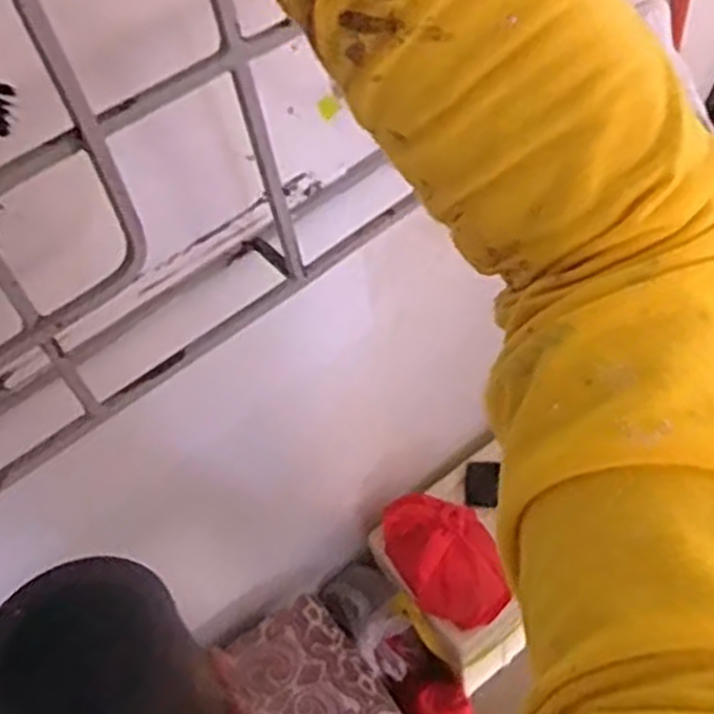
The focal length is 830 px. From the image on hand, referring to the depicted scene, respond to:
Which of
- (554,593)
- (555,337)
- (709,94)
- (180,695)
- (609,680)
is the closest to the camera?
(609,680)

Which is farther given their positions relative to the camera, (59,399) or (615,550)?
(59,399)

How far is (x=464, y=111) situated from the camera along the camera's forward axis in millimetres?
232

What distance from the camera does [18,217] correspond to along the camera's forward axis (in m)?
0.64

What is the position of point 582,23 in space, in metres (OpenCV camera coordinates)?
(0.059, -0.087, 0.215)

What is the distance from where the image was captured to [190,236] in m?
0.75

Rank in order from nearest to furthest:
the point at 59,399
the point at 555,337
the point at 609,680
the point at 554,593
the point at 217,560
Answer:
the point at 609,680 < the point at 554,593 < the point at 555,337 < the point at 59,399 < the point at 217,560

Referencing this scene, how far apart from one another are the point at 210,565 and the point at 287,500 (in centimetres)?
14.0

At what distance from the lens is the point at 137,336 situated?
29.98 inches

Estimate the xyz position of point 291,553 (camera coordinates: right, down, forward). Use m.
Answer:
(-0.101, 0.307, 1.293)

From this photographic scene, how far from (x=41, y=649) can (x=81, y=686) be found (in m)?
0.03

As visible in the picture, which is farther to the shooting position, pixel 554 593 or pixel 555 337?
pixel 555 337

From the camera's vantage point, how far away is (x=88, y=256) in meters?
0.69

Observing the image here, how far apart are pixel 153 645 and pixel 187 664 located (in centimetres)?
2.2

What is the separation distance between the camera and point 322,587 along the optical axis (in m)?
1.46

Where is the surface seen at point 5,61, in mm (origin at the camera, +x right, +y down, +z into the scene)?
(-237, -200, 583)

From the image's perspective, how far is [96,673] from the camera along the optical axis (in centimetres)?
43.8

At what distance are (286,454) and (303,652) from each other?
330 mm

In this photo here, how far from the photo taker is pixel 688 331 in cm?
21.2

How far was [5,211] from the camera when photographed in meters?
0.63

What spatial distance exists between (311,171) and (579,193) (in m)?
0.60

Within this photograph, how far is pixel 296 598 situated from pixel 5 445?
2.392ft

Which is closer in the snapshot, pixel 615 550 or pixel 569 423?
pixel 615 550
